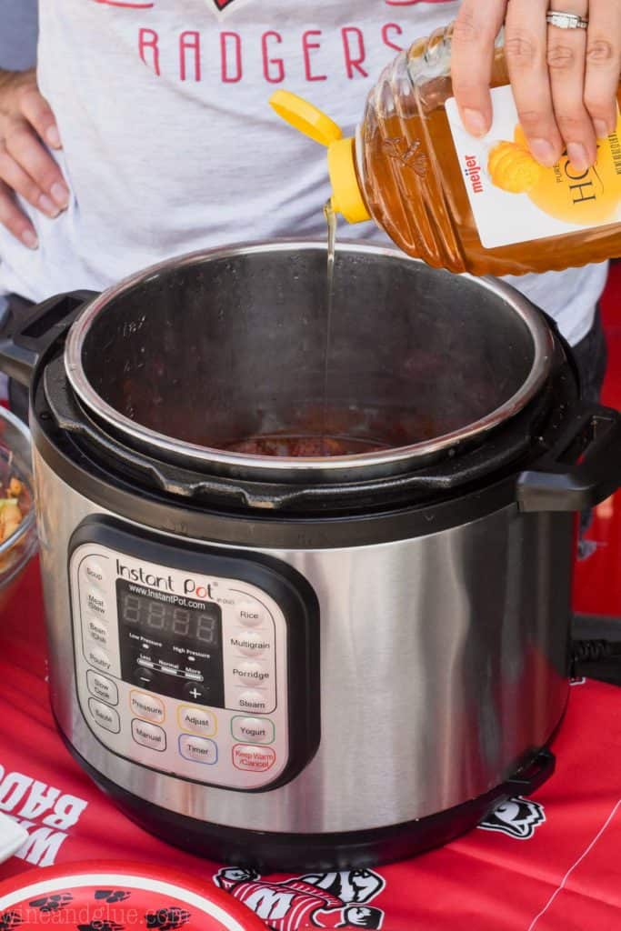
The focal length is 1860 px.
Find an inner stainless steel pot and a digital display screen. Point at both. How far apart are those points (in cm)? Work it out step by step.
Inner stainless steel pot: pixel (274, 345), depth: about 104.2 cm
Digital display screen: pixel (169, 619), depth: about 82.8 cm
Gap across the image: about 14.2 cm
Depth gap = 104.2 - 82.8 = 21.4 cm
Distance = sqrt(gap across the image^2 + depth gap^2) = sqrt(14.2^2 + 21.4^2) = 25.7 cm
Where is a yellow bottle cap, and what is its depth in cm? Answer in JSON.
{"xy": [335, 152], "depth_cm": 88.1}
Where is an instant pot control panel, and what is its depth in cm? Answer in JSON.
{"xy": [194, 657], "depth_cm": 83.1}
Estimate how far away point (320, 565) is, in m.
0.808
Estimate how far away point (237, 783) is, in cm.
85.8
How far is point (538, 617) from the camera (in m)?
0.876
